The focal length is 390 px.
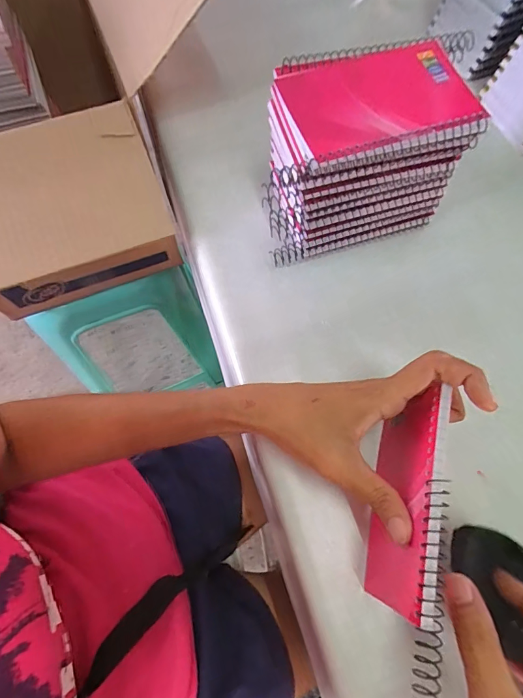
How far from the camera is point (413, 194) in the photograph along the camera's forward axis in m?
0.32

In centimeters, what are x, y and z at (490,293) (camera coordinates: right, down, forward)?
(20.9, -5.0, 35.2)

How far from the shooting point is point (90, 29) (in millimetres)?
506

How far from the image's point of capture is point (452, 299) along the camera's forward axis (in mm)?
348

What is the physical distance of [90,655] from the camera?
28.1 cm

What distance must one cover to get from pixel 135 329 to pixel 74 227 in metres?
0.85

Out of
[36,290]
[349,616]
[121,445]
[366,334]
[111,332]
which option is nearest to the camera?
[349,616]

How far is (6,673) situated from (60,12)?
2.118ft

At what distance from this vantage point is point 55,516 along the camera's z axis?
33.8 cm

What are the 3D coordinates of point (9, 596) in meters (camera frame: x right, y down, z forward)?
(-0.140, 0.137, 0.215)

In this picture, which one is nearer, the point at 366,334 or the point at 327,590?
the point at 327,590

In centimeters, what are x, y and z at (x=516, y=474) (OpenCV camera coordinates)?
(19.5, 9.6, 29.7)

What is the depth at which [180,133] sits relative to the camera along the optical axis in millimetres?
400

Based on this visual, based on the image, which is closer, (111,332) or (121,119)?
(121,119)

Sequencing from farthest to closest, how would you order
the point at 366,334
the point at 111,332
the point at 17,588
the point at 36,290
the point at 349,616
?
the point at 111,332 > the point at 36,290 > the point at 366,334 > the point at 349,616 > the point at 17,588

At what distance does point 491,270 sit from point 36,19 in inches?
24.41

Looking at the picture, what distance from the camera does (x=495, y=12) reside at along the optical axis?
0.37 metres

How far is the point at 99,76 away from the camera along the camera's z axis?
0.62 m

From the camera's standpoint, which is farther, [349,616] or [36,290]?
[36,290]

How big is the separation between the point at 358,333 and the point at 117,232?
0.23m

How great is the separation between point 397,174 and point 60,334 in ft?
1.86

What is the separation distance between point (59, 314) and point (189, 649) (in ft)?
1.60

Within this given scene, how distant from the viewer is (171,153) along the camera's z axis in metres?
0.39
